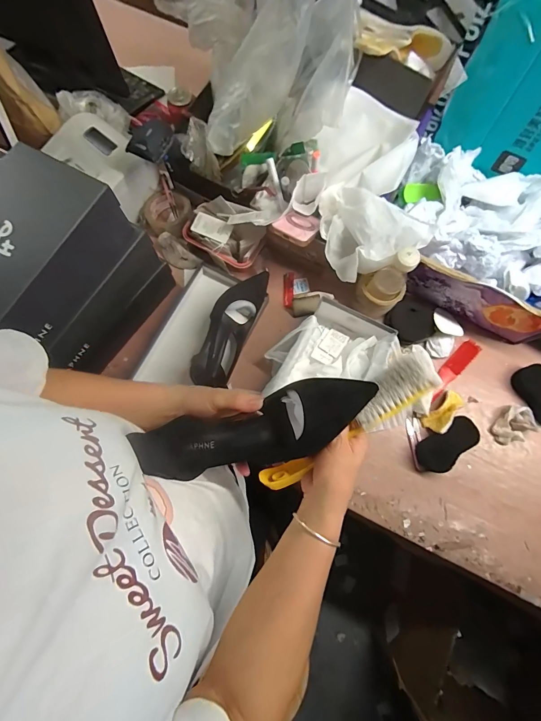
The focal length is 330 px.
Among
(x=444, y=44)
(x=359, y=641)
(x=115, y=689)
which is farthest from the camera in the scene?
(x=359, y=641)

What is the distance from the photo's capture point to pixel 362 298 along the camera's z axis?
0.678 meters

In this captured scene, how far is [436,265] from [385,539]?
95.6 cm

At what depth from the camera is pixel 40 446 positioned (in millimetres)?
239

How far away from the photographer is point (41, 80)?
78.2cm

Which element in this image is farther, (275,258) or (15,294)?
(275,258)

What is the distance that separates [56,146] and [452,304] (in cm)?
84.1

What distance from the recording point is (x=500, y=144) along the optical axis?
25.05 inches

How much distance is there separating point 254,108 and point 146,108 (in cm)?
38.4

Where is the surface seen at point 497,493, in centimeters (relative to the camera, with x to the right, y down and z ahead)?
(43.8, 25.7, 64.0)

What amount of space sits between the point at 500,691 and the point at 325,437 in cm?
120.4

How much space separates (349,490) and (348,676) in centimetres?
122.3

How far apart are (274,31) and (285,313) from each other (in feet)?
1.536

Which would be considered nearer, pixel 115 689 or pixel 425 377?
pixel 115 689

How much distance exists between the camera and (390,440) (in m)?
0.655

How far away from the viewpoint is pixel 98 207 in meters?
0.470

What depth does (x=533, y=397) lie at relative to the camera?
66.9 centimetres

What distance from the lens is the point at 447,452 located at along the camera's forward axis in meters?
0.626

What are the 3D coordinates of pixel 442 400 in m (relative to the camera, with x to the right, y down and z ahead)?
(0.343, 0.080, 0.662)

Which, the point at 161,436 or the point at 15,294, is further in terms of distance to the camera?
the point at 15,294

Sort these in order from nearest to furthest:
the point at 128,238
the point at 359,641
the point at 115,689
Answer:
the point at 115,689, the point at 128,238, the point at 359,641

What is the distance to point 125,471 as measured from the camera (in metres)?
0.275

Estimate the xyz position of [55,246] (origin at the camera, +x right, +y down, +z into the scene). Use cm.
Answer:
(-28.3, -15.0, 43.8)
